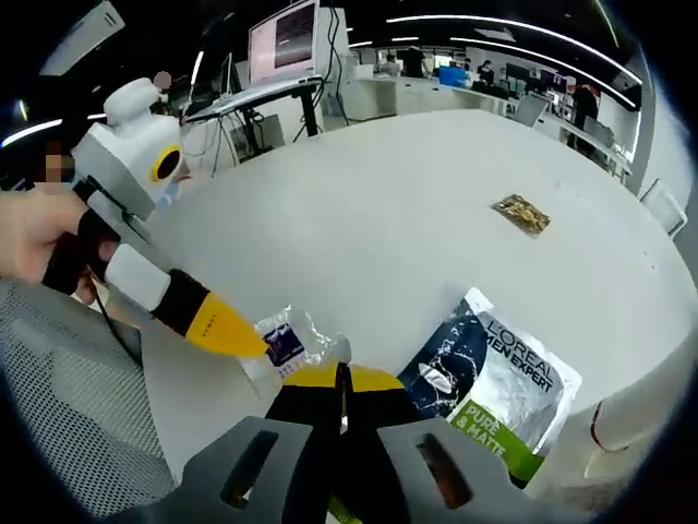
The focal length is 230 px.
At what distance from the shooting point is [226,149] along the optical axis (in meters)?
1.253

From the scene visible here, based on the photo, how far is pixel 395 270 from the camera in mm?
171

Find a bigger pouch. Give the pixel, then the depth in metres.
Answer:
[486,382], 0.100 metres

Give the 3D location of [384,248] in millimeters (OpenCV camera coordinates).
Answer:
(32, -12, 187)

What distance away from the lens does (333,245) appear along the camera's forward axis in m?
0.197

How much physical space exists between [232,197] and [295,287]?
0.667 feet

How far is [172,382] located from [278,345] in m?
0.093

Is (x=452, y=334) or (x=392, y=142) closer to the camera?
(x=452, y=334)

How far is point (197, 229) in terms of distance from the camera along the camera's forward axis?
0.804 feet

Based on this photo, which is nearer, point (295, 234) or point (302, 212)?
point (295, 234)

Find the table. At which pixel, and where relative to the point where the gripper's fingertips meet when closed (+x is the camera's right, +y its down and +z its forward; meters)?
[383, 207], offset (0.027, -0.111, 0.100)

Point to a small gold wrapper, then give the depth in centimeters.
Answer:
(519, 214), 20.2 centimeters

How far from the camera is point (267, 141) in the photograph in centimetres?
165.7

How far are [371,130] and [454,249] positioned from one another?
0.371 metres

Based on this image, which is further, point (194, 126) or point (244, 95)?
point (194, 126)

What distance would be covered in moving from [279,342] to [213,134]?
5.277 ft

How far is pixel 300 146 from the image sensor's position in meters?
0.399

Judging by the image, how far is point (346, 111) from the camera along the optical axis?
309.2 cm

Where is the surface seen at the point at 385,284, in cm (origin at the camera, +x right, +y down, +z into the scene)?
(2.8, 1.5, 16.3)

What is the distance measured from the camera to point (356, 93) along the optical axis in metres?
2.723
